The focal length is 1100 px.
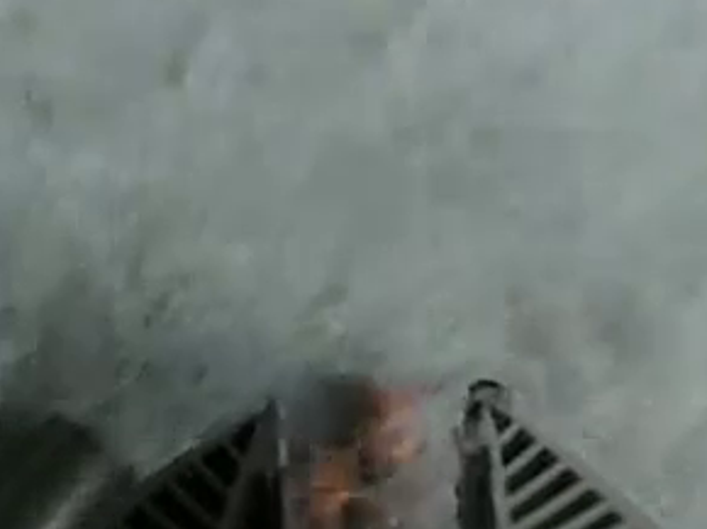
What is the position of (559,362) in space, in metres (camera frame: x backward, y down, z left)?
(-0.236, 0.021, -0.044)

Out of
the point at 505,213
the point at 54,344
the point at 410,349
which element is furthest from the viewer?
the point at 505,213

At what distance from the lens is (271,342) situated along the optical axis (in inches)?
8.42

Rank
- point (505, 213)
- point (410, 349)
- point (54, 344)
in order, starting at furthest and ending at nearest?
point (505, 213), point (410, 349), point (54, 344)

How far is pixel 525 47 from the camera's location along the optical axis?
272 millimetres

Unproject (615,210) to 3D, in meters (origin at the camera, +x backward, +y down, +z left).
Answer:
(-0.260, -0.013, -0.062)

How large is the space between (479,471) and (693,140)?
0.618ft

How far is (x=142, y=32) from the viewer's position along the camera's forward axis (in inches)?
9.20

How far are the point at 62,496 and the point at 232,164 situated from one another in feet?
0.265

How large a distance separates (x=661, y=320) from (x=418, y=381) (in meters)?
0.066

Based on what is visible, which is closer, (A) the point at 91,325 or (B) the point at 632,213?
(A) the point at 91,325

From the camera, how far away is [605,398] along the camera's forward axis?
23.7 centimetres

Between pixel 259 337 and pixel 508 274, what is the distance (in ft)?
0.199

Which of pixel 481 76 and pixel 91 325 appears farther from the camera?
pixel 481 76

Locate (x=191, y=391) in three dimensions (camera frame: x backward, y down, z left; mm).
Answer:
(-204, 24, 30)

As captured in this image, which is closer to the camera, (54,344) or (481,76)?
(54,344)

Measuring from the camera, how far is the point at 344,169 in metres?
0.238

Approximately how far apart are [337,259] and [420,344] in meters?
0.025

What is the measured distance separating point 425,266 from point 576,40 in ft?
0.276

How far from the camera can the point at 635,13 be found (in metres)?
0.293

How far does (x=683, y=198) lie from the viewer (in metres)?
0.270

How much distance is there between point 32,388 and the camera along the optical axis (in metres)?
0.193

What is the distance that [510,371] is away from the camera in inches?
9.11
